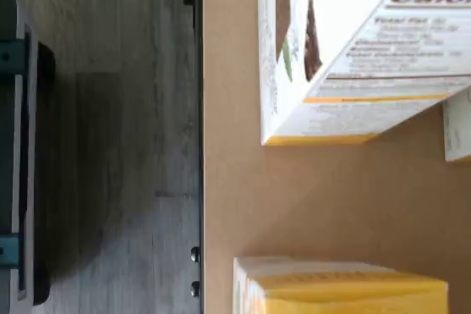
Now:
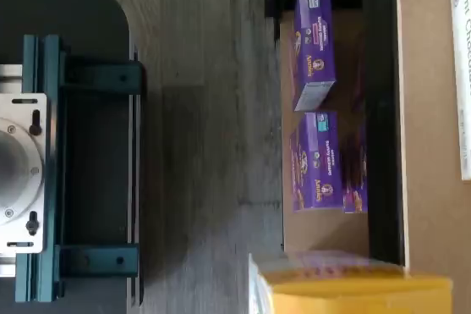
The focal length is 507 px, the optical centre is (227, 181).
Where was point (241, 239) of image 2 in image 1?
[158, 231]
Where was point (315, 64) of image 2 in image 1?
hidden
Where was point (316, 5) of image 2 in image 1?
out of view
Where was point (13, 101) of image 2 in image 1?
out of view
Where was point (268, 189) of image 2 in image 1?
[187, 180]
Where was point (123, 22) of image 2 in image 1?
out of view
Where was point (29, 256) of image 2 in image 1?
out of view
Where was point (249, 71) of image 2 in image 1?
[168, 59]
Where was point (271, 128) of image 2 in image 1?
[191, 117]
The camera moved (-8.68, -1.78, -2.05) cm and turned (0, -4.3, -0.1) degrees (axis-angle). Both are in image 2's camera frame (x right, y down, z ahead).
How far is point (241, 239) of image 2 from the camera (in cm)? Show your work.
In image 1: (158, 231)
Lens distortion: small
With the camera's turn undone = (158, 231) rotated by (0, 4.3, 0.1) degrees = (196, 231)
Shift in x = 196 - 241 = -45 px
Pixels from centre = 196 - 227 = -31 px
Depth = (focal length · move right - pixels from centre · move ahead) / shift = (507 · (-8.68) - (-31) · (-2.05)) / (-45) = (-4400.76 - 63.55) / (-45) = -4464.31 / (-45) = 99.2 cm
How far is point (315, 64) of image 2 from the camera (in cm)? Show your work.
In image 1: hidden, so can't triangulate
Depth by eye ≈ 74.5 cm
